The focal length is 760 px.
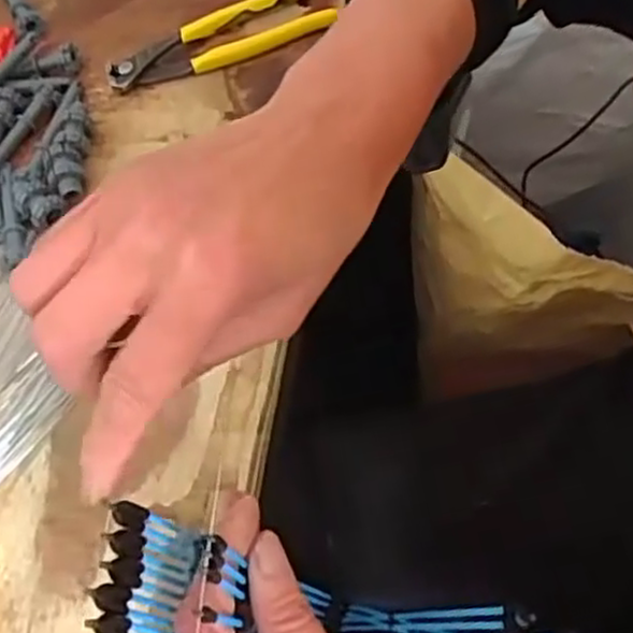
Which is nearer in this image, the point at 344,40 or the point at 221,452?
the point at 344,40

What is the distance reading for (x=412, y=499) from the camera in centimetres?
46.4

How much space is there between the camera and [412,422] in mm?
506

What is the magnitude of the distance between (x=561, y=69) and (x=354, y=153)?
0.718m

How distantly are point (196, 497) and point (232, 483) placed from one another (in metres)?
0.019

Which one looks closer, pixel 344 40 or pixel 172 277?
pixel 172 277

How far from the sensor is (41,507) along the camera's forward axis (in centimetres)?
39.8

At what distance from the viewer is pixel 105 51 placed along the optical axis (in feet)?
1.839

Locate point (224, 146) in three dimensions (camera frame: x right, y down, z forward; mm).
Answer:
(-30, -56, 245)

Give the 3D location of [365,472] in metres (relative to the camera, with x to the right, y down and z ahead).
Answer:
(0.029, 0.092, 0.474)

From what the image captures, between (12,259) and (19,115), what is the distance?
0.393 ft

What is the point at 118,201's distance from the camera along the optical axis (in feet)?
0.757

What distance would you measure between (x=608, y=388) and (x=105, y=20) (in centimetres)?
43.9

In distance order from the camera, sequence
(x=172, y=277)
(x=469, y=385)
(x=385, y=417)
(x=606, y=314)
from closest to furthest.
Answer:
1. (x=172, y=277)
2. (x=385, y=417)
3. (x=606, y=314)
4. (x=469, y=385)

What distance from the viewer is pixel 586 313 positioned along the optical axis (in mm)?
588

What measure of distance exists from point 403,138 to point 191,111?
0.893 ft

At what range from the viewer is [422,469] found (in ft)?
1.556

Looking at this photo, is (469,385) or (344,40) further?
(469,385)

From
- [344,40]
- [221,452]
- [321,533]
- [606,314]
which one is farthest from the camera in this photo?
[606,314]

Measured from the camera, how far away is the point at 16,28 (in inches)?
22.10

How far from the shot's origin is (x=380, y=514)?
0.458 m

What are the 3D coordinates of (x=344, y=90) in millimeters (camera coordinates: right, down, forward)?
(10, -82, 272)
